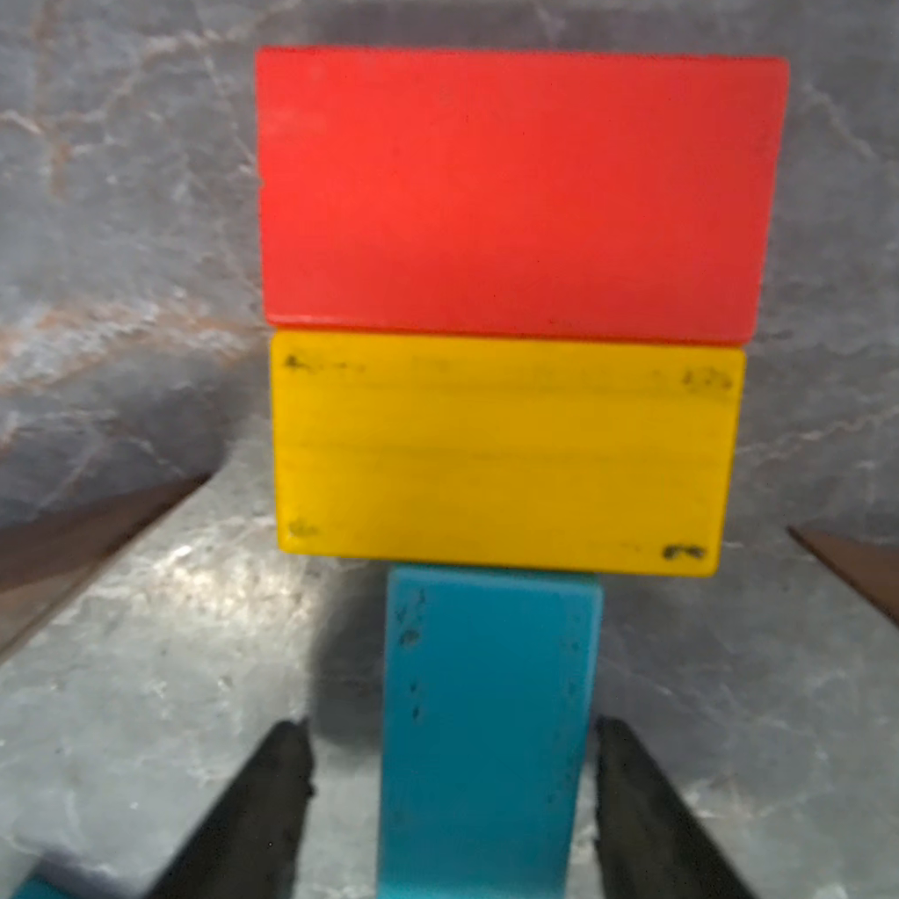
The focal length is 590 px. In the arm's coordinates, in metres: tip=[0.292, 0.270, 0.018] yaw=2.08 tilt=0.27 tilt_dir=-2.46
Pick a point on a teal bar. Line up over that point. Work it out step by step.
Teal bar: pixel (486, 734)
Going straight down, the gripper lands at: (442, 766)
Offset right in the image ≈ 0.007 m
Offset up in the image ≈ 0.012 m
Image right, in the arm's axes = (cos(yaw), sin(yaw)) = (cos(2.08), sin(2.08)) = (-0.487, 0.873)
Image up, in the arm's axes = (-sin(yaw), cos(yaw)) = (-0.873, -0.487)
Move = offset right × image right + offset up × image up = 0.007 × (-0.487, 0.873) + 0.012 × (-0.873, -0.487) = (-0.014, 0.000) m
Target = tip + move = (0.292, 0.270) + (-0.014, 0.000) = (0.278, 0.270) m
Distance to move = √((-0.014)² + 0.000²) = 0.014 m
Lined up before the move (within 0.02 m)? 0.014 < 0.02, so yes
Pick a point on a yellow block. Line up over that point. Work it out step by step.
Yellow block: pixel (503, 450)
Going straight down, the gripper lands at: (442, 766)
Offset right in the image ≈ 0.008 m
Offset up in the image ≈ 0.051 m
Image right, in the arm's axes = (cos(yaw), sin(yaw)) = (cos(2.08), sin(2.08)) = (-0.487, 0.873)
Image up, in the arm's axes = (-sin(yaw), cos(yaw)) = (-0.873, -0.487)
Move = offset right × image right + offset up × image up = 0.008 × (-0.487, 0.873) + 0.051 × (-0.873, -0.487) = (-0.048, -0.018) m
Target = tip + move = (0.292, 0.270) + (-0.048, -0.018) = (0.244, 0.252) m
Distance to move = √((-0.048)² + (-0.018)²) = 0.051 m
Lined up before the move (within 0.02 m)? 0.051 ≥ 0.02, so no
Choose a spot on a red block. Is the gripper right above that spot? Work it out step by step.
Red block: pixel (517, 195)
Going straight down, the gripper lands at: (442, 766)
Offset right in the image ≈ 0.009 m
Offset up in the image ≈ 0.080 m
Image right, in the arm's axes = (cos(yaw), sin(yaw)) = (cos(2.08), sin(2.08)) = (-0.487, 0.873)
Image up, in the arm's axes = (-sin(yaw), cos(yaw)) = (-0.873, -0.487)
Move = offset right × image right + offset up × image up = 0.009 × (-0.487, 0.873) + 0.080 × (-0.873, -0.487) = (-0.074, -0.031) m
Target = tip + move = (0.292, 0.270) + (-0.074, -0.031) = (0.218, 0.239) m
Distance to move = √((-0.074)² + (-0.031)²) = 0.080 m
Lined up (within 0.02 m)? 0.080 ≥ 0.02, so no
